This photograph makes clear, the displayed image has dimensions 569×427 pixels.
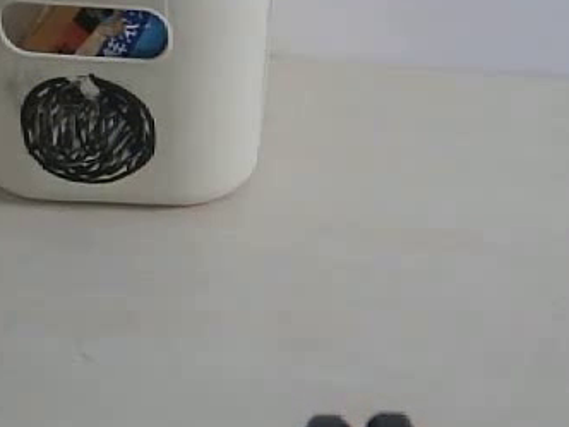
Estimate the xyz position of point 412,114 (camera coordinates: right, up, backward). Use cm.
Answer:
(9.0, 7.0, -59.2)

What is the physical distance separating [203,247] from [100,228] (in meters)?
0.058

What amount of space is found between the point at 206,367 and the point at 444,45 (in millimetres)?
368

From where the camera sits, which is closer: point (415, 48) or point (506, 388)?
point (506, 388)

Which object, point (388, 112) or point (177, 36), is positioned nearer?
point (177, 36)

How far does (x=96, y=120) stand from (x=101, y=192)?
1.84 inches

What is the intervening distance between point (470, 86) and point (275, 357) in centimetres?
32.8

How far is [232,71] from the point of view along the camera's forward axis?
1.457 feet

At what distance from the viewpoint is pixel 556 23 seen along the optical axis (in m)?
0.627

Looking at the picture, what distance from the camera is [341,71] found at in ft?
2.124

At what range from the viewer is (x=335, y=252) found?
0.455m

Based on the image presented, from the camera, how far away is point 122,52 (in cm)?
42.7

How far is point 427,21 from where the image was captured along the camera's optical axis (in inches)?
25.16

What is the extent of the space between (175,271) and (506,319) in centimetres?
16.9

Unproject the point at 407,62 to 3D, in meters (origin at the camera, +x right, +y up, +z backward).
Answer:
(0.096, 0.118, -0.659)

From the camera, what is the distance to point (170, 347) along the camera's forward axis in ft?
1.286

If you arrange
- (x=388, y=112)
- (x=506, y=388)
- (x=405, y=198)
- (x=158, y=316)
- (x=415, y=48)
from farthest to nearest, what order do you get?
(x=415, y=48) → (x=388, y=112) → (x=405, y=198) → (x=158, y=316) → (x=506, y=388)

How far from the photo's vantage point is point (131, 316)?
0.410 meters

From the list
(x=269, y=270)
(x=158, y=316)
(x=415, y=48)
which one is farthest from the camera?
(x=415, y=48)

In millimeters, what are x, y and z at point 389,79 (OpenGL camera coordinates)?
(80, 101, -639)

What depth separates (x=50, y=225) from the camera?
47.2 centimetres

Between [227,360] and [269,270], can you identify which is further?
[269,270]

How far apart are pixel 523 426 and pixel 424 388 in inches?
1.82
